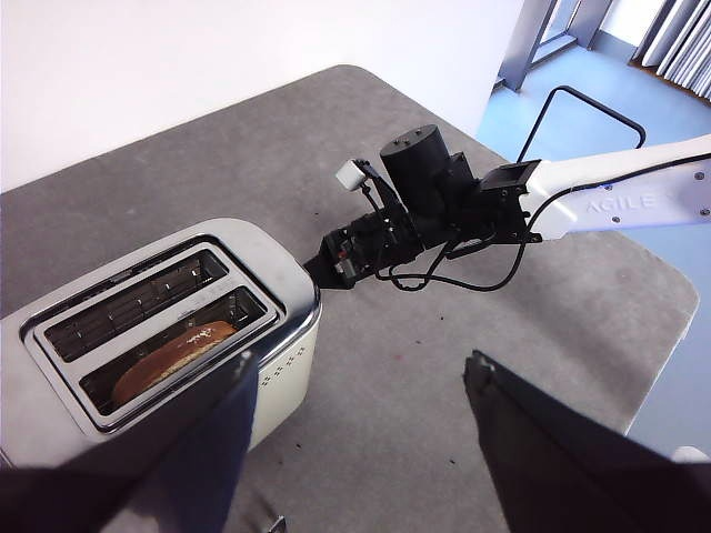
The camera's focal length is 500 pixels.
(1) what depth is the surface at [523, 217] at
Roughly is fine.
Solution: approx. 46 centimetres
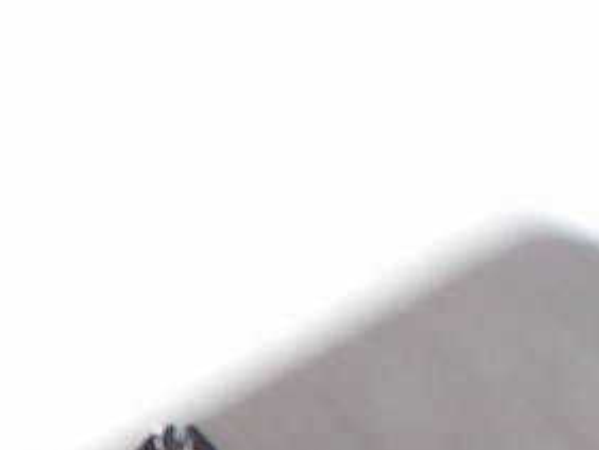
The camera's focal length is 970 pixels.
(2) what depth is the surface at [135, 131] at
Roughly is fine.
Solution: approx. 84 centimetres
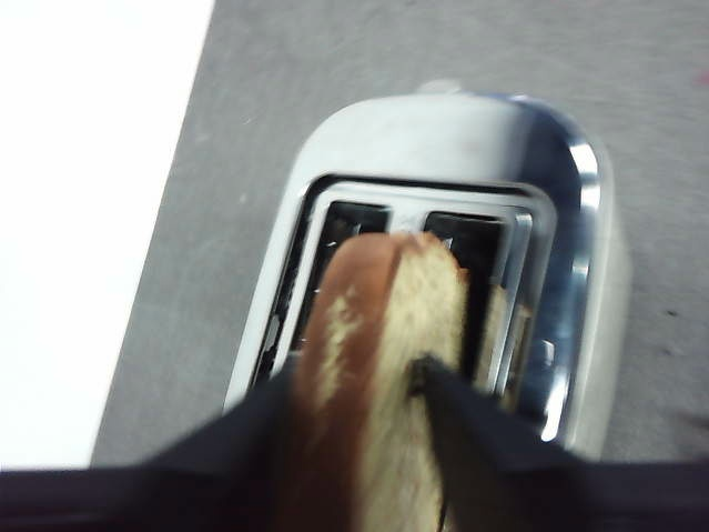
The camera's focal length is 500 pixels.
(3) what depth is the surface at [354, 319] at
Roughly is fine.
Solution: approx. 10 centimetres
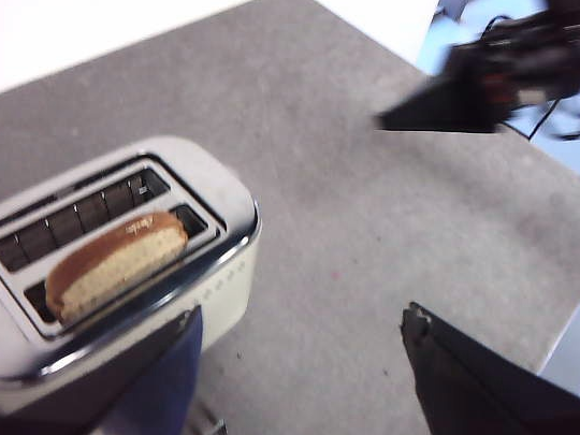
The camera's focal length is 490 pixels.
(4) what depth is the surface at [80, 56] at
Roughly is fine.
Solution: approx. 79 centimetres
